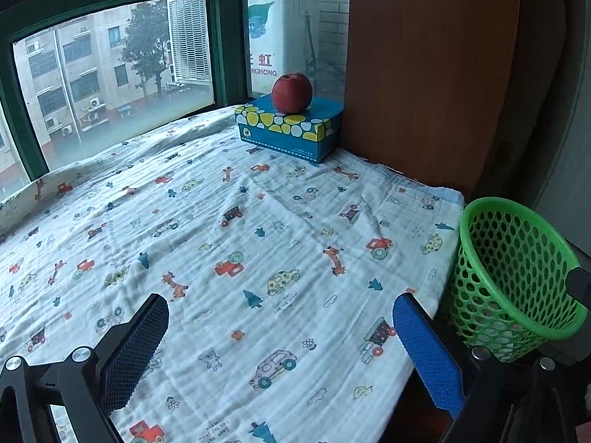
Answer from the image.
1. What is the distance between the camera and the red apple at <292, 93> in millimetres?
513 mm
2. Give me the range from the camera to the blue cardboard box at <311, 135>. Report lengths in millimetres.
510 mm
